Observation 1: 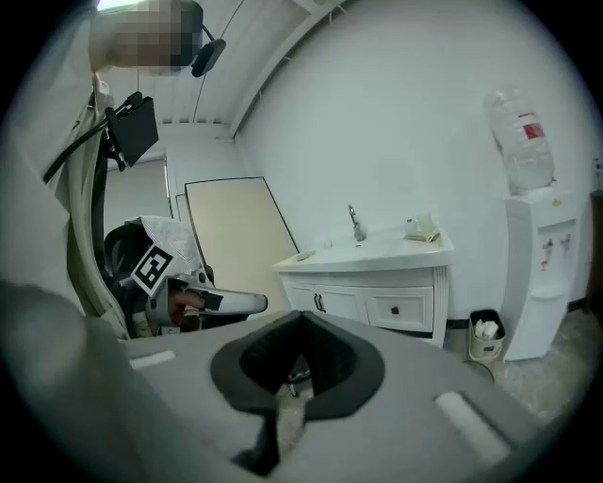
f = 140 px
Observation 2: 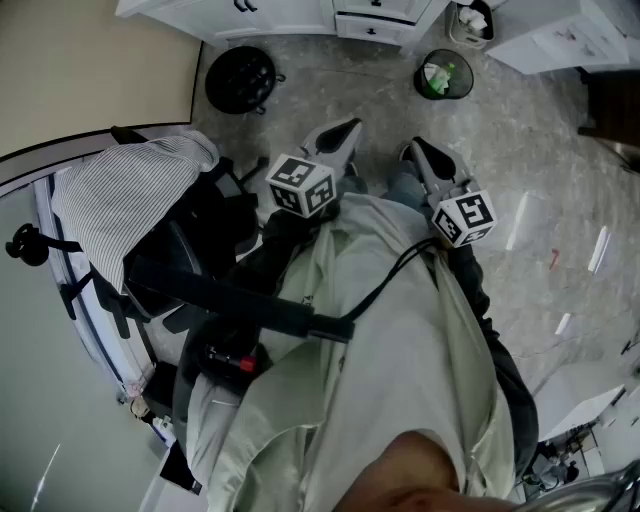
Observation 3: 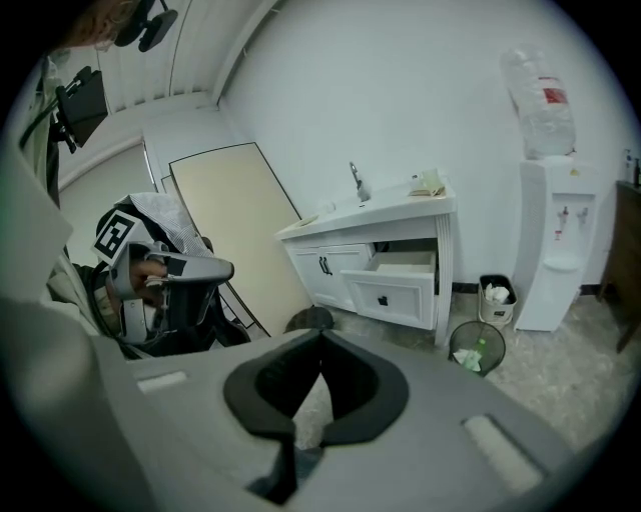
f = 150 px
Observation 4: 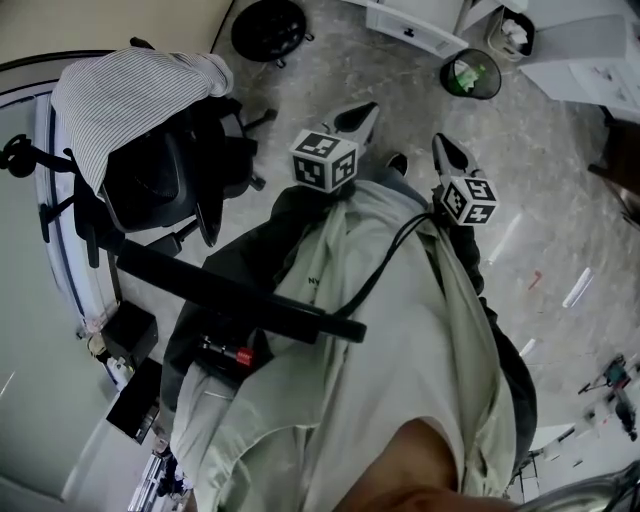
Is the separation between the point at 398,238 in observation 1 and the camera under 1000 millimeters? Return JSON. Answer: {"estimate": true}
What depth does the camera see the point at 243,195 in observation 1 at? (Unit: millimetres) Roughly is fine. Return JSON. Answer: {"estimate_mm": 1459}
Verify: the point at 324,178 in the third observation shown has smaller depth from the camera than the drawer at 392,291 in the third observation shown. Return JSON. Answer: {"estimate": false}
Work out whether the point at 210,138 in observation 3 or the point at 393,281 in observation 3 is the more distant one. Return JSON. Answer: {"estimate": "point at 210,138 in observation 3"}
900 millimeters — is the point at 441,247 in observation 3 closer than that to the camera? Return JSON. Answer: {"estimate": true}
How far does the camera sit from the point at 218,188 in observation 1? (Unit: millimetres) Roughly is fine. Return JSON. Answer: {"estimate_mm": 1319}
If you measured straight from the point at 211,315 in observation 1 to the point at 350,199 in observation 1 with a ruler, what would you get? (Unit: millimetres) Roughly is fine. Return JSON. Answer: {"estimate_mm": 1061}
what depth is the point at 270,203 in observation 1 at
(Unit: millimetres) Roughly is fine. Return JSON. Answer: {"estimate_mm": 1633}
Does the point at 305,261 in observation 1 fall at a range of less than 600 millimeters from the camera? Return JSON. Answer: {"estimate": false}
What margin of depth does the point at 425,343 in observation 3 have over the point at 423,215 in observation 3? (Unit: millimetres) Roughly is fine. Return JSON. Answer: {"estimate_mm": 295}
